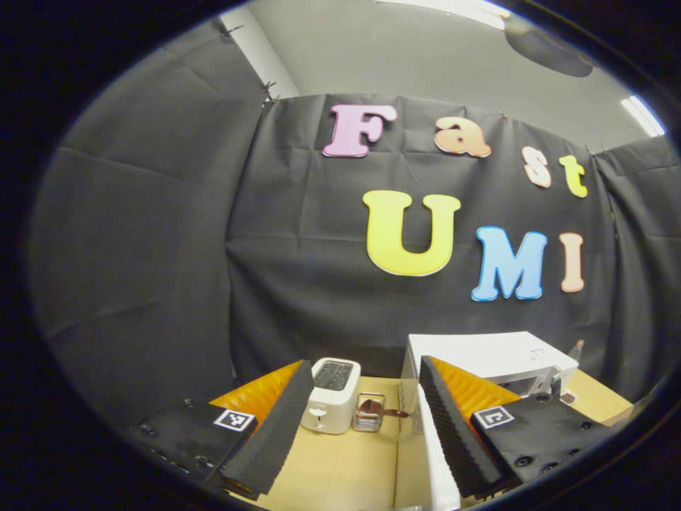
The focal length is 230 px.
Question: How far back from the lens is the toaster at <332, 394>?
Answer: 16.4 in

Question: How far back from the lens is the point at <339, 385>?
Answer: 18.1 in

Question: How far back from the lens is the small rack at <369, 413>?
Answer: 17.0 in

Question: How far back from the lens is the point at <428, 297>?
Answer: 28.1 in

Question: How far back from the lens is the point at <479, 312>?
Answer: 27.2 in

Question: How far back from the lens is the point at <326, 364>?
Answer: 22.1 in

